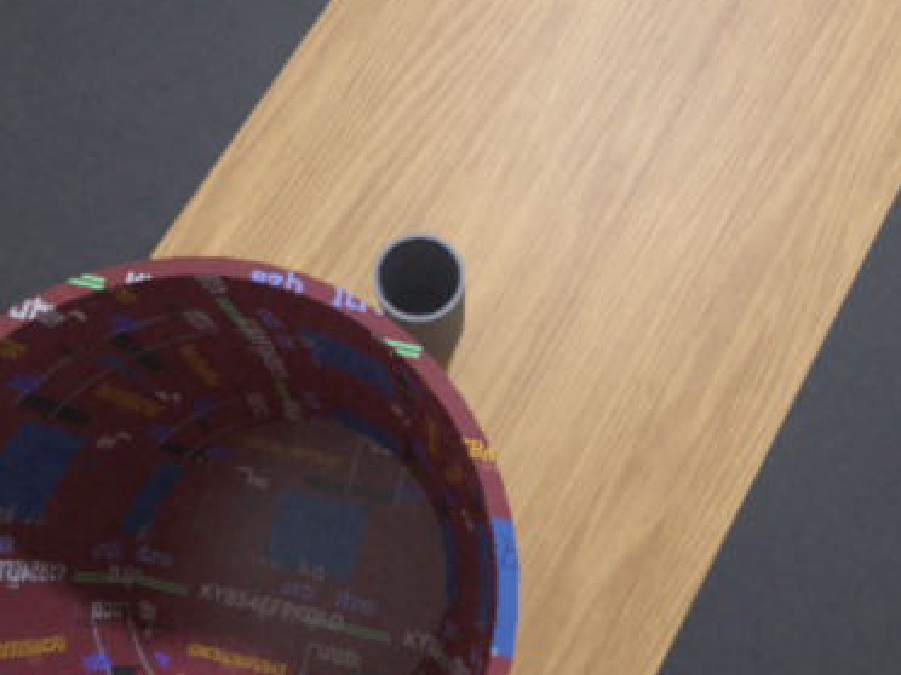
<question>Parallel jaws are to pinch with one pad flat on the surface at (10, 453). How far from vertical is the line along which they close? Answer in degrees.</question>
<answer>Around 87 degrees</answer>
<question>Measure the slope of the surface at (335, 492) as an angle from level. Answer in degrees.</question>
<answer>Around 0 degrees</answer>
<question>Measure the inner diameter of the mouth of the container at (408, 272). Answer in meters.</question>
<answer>Around 0.03 metres</answer>
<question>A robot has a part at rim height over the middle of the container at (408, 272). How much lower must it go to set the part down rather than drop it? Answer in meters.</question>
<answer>Around 0.06 metres</answer>
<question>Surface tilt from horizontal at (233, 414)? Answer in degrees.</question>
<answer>Around 76 degrees</answer>
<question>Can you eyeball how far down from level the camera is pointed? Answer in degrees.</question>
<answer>Around 75 degrees</answer>
